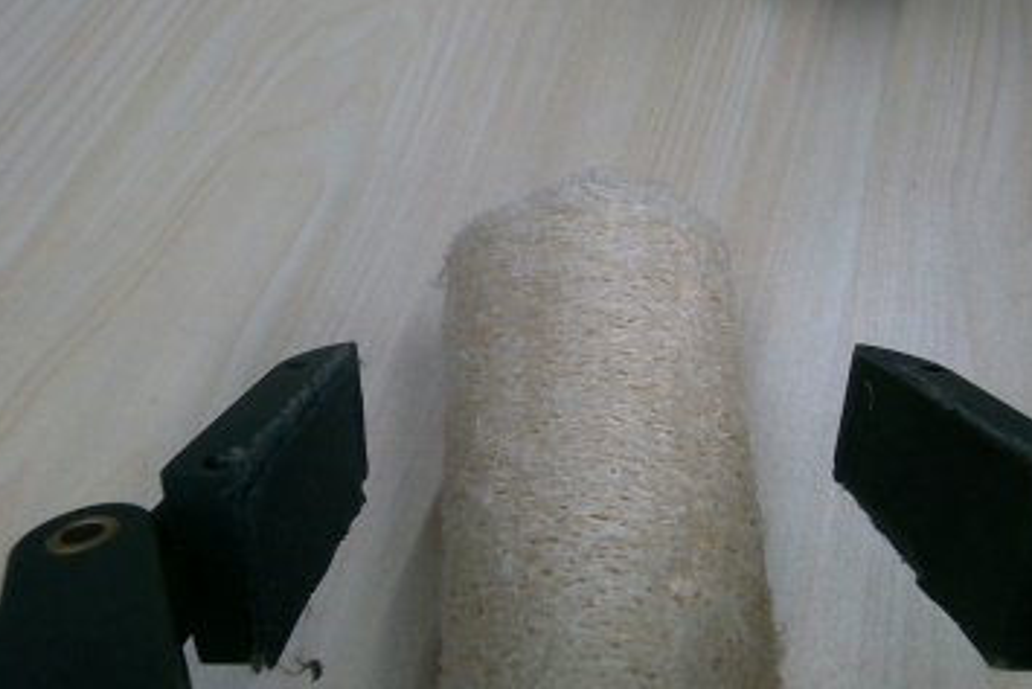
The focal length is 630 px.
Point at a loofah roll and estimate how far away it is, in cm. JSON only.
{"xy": [603, 591], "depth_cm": 7.4}
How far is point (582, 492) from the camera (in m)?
0.078
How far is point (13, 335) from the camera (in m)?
0.138
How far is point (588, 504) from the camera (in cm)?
7.7
